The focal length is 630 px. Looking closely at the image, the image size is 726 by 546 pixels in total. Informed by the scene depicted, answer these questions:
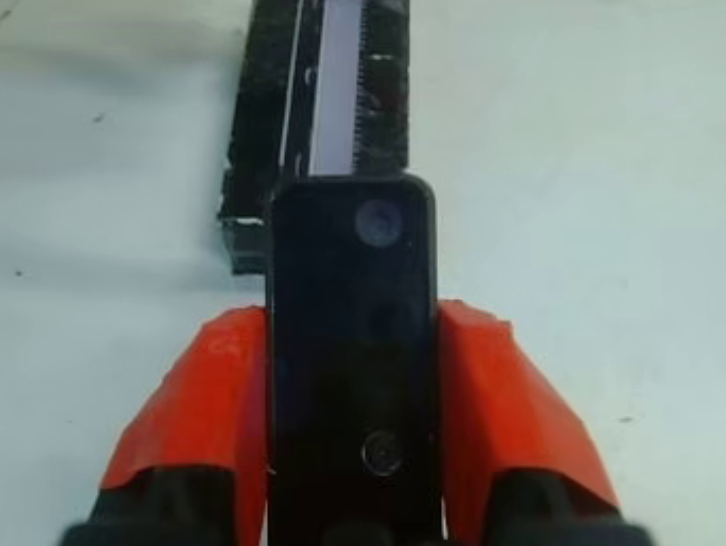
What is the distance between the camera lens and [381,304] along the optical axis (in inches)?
4.40

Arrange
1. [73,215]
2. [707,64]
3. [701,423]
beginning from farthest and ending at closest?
[707,64], [73,215], [701,423]

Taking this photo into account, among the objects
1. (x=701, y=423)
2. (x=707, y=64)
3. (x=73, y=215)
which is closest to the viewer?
(x=701, y=423)

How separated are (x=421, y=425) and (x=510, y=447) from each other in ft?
0.102

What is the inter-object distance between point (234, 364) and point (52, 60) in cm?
21.0

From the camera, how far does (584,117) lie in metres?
0.239

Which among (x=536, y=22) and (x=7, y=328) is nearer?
(x=7, y=328)

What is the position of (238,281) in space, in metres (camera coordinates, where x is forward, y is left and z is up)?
(0.199, 0.039, -0.003)

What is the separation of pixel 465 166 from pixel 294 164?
0.216 feet

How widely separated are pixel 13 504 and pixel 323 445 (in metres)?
0.103

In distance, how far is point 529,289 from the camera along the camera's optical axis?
198mm

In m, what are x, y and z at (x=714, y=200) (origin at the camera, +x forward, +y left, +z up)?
(0.216, -0.115, 0.023)

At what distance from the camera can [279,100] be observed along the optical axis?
0.207m

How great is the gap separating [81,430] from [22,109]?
13.2cm

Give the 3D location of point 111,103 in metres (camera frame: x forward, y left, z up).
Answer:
(0.242, 0.092, 0.061)

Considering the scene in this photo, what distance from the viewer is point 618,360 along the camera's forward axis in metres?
0.184

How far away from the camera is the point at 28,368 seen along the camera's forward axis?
17.9cm

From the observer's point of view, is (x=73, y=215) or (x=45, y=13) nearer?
(x=73, y=215)

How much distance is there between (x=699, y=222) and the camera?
0.695 feet

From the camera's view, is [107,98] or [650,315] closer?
[650,315]

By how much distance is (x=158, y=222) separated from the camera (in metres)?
0.211

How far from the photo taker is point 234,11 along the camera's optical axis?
0.897 feet

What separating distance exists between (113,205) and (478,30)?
15.5cm
